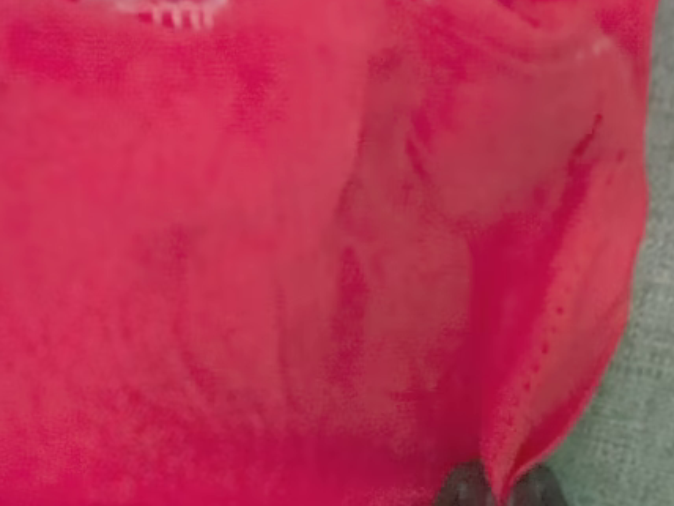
**Question:** How far is pixel 25,167 from where the picture was taken?
1. 28.1 centimetres
2. 17.5 centimetres
3. 6.8 centimetres
4. 10.9 centimetres
**Answer:** 4. 10.9 centimetres

**Question:** From this vantage point, how far off is pixel 186,333?
1. 6.3 centimetres
2. 4.0 centimetres
3. 9.9 centimetres
4. 2.5 centimetres
**Answer:** 3. 9.9 centimetres

**Question:** Can you estimate how far pixel 25,167 is from pixel 322,189?
1. 4.1 centimetres
2. 2.3 centimetres
**Answer:** 1. 4.1 centimetres

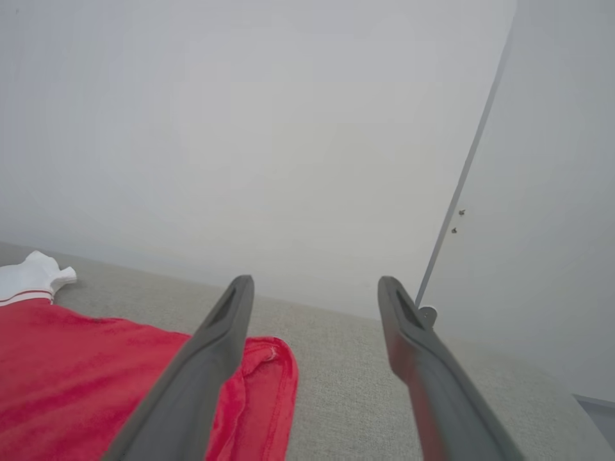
**Question:** How far is pixel 299,203 from where the picture was taken?
1. 56.5 centimetres
2. 21.4 centimetres
3. 34.7 centimetres
**Answer:** 1. 56.5 centimetres

**Question:** From this vantage point, how far off is pixel 612,93?
1. 110.5 centimetres
2. 52.8 centimetres
**Answer:** 2. 52.8 centimetres

**Question:** Can you estimate how far pixel 522,64 is from pixel 295,425?
1. 40.5 centimetres
2. 63.8 centimetres
**Answer:** 2. 63.8 centimetres

